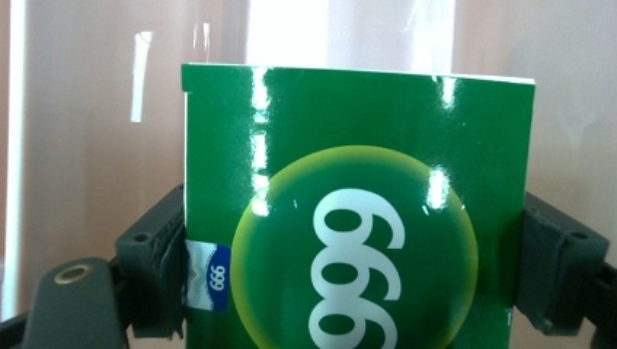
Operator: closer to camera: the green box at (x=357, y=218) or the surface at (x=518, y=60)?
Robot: The green box at (x=357, y=218), by the look of it.
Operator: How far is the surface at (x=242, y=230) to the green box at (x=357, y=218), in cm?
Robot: roughly 2.7 cm
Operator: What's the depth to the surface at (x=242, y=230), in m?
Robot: The depth is 0.073 m.
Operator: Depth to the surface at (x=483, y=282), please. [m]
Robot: About 0.073 m from the camera.
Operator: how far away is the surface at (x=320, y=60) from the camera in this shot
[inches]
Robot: About 7.9 in.
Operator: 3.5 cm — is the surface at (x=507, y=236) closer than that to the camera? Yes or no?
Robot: No.
